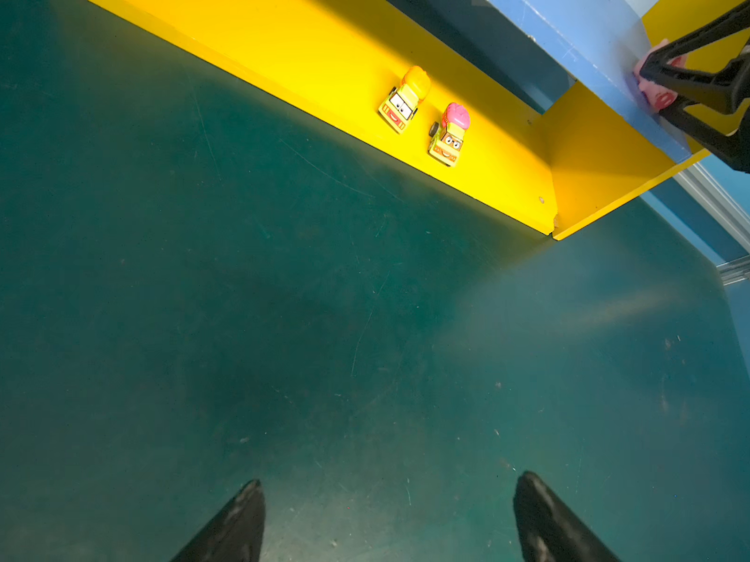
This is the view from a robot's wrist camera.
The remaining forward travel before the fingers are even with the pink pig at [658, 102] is 9.2 inches.
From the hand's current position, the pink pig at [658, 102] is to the right.
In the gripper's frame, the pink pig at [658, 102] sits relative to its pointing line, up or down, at 4.5 inches up.
